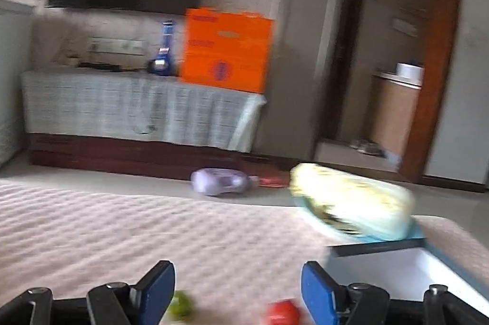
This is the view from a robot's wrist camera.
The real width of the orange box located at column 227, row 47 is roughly 411 millimetres.
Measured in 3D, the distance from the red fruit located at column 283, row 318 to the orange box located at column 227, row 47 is 1556 millimetres.
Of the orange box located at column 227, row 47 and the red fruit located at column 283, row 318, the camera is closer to the red fruit.
